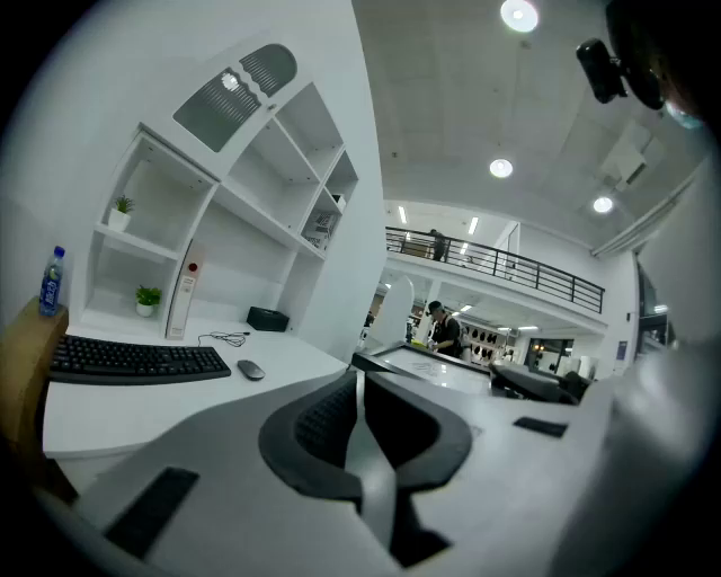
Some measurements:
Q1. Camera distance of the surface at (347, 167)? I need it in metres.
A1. Depth: 0.98 metres.

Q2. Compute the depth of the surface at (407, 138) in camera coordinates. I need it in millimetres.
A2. The camera is 3635 millimetres from the surface at (407, 138).

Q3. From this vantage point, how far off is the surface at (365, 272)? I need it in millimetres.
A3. Roughly 2258 millimetres from the viewpoint.

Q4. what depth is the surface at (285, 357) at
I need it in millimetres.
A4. 664 millimetres.

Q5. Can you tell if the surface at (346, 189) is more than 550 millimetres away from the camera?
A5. yes

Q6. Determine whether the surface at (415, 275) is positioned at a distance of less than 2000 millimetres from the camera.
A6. no

